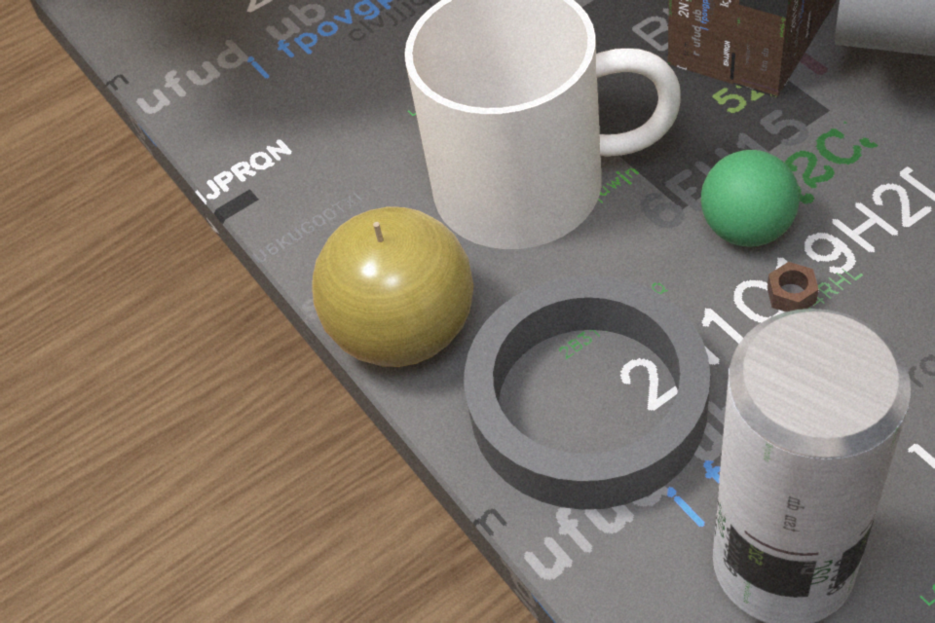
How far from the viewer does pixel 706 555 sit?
1.634 ft

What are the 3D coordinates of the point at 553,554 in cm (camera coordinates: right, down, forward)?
(3.4, 9.5, 50.6)

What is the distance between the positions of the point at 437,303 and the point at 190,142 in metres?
0.207

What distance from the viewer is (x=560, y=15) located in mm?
571

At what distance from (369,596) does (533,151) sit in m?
1.050

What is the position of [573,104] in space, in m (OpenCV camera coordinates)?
(0.044, -0.087, 0.540)

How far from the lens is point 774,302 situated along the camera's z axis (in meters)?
0.558

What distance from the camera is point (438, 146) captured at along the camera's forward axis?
0.561 meters

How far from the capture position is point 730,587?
1.554 ft

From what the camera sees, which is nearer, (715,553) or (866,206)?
(715,553)

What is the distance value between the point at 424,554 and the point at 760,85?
3.286 feet

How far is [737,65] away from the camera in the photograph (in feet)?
2.072

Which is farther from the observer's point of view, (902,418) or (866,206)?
(866,206)

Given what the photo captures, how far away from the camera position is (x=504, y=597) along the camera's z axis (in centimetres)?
148.8

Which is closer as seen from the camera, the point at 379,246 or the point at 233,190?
the point at 379,246

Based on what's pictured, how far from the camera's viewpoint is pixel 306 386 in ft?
5.551

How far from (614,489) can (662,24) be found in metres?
0.283
